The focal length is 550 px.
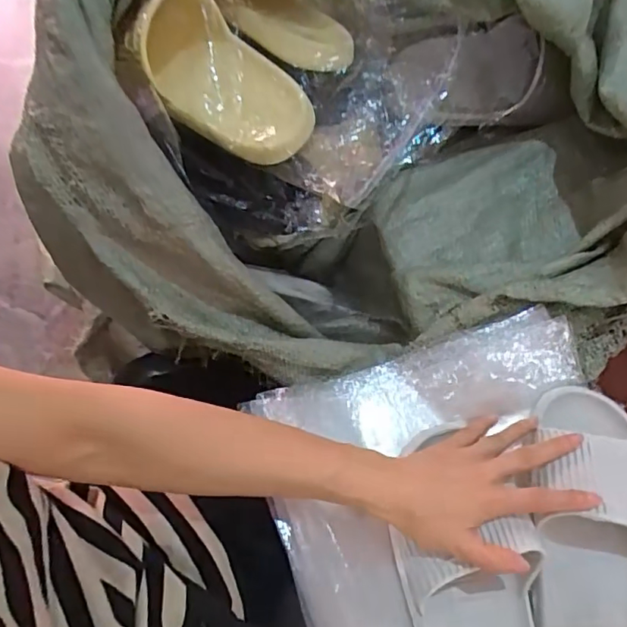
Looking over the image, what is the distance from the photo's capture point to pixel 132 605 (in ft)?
1.11

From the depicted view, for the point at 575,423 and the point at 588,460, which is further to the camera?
the point at 575,423

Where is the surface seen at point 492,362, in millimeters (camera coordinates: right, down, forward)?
(166, 46, 499)

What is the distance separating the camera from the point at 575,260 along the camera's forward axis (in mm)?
534

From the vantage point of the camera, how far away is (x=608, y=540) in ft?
1.45

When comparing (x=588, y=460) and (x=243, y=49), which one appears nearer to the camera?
(x=588, y=460)

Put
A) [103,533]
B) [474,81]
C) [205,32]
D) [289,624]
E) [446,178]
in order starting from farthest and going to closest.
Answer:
[474,81] → [446,178] → [205,32] → [289,624] → [103,533]

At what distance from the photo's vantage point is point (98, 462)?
35.2 cm

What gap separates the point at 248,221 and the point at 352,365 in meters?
0.18

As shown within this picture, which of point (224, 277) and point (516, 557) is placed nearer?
point (516, 557)

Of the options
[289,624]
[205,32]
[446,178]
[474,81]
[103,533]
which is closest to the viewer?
[103,533]

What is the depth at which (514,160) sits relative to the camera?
24.39 inches

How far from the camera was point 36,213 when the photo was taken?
1.913ft

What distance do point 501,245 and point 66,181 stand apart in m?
0.42

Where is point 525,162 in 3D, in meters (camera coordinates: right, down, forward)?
(0.236, -0.167, 0.614)

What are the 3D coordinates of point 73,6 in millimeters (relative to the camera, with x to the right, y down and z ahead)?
(-196, -251, 486)

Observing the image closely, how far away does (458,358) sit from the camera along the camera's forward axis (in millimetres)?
513

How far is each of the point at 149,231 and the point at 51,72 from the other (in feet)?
0.49

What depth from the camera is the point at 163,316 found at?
52.0 cm

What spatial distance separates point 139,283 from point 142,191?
92 millimetres

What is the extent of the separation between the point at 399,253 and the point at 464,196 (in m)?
0.10

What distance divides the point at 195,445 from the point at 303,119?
29.5cm

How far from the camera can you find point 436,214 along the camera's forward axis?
59.8cm
